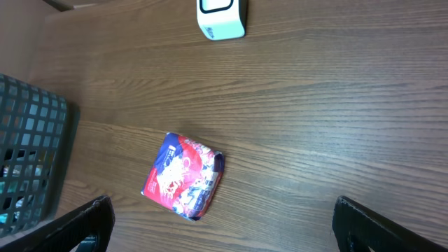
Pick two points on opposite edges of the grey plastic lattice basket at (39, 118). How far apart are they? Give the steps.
Actual span: about 32.7 cm
Opposite edges: (39, 89), (39, 220)
Apparent span = 220 - 89 = 131 px
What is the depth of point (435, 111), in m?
0.315
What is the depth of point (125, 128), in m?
0.563
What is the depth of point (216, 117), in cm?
46.0
